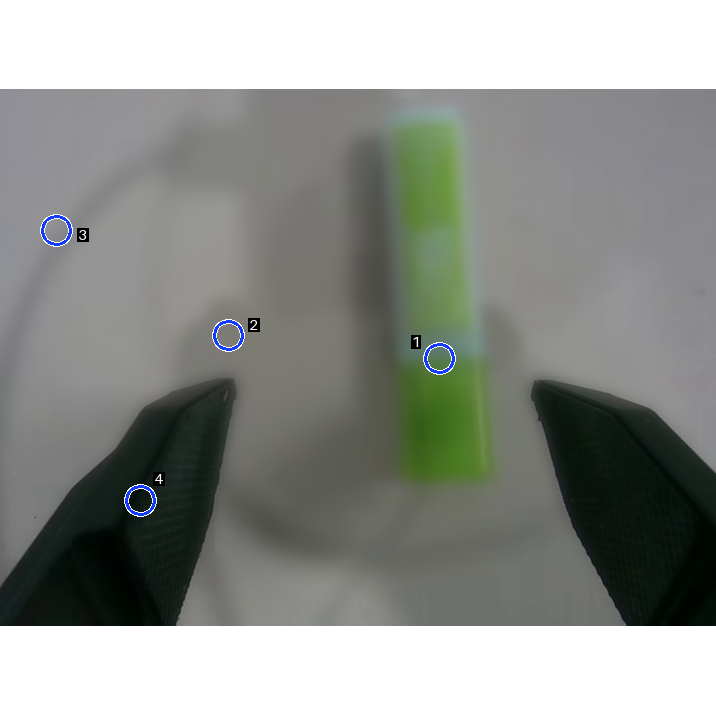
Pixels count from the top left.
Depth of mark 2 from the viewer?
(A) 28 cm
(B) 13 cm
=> B
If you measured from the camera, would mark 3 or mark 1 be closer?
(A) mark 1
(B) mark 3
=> A
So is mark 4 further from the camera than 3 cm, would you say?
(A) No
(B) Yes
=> B
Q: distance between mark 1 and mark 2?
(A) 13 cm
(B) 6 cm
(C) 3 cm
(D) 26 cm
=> B
